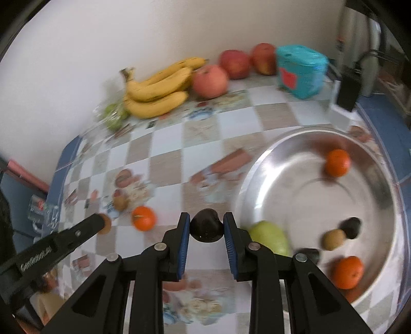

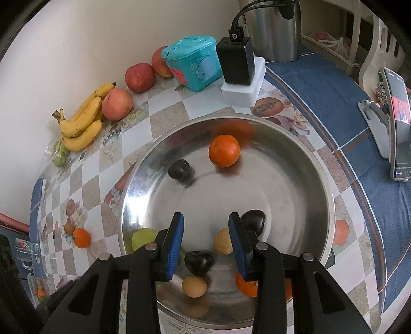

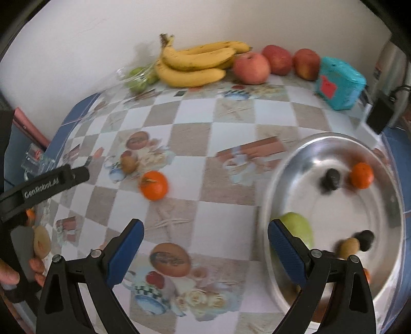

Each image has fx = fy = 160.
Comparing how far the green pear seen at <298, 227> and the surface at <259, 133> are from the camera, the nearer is the green pear seen at <298, 227>.
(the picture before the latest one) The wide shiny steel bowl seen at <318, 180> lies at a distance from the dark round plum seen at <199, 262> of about 13.8 cm.
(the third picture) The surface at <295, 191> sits 16.1 cm from the camera.
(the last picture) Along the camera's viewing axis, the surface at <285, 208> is 15.4 cm out.
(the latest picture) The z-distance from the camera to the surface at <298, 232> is 11.3 cm.
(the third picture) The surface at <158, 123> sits 25.8 cm from the camera.
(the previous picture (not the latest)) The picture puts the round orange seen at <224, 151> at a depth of 16.1 cm.
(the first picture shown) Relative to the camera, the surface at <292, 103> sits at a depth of 22.8 cm.
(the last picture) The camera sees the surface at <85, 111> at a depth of 40.5 cm.
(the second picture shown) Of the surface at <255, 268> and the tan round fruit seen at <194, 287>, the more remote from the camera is the tan round fruit seen at <194, 287>.
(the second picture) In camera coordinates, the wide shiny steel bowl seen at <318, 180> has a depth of 12.0 cm.
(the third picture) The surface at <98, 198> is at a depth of 22.0 cm.
